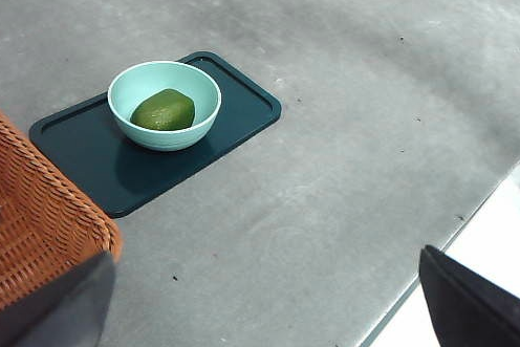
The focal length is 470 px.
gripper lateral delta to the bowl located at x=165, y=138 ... Left: 0.109 m.
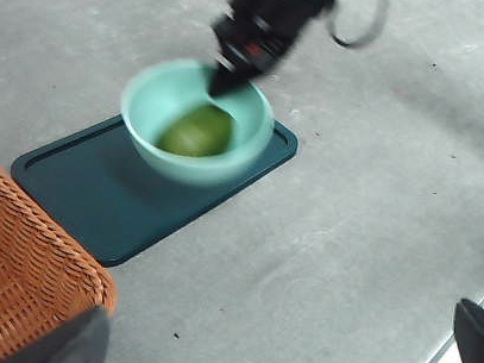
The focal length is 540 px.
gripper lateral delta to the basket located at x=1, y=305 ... Left: 0.219 m.
